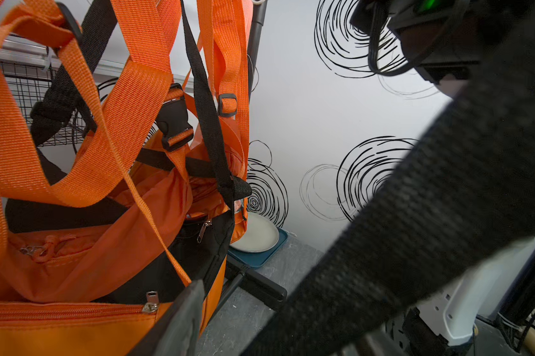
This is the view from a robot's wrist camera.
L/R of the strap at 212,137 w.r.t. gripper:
left
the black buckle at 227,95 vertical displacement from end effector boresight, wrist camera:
36 millimetres up
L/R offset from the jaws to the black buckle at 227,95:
56 millimetres left
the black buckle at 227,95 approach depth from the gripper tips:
253 millimetres
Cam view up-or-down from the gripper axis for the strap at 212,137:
up
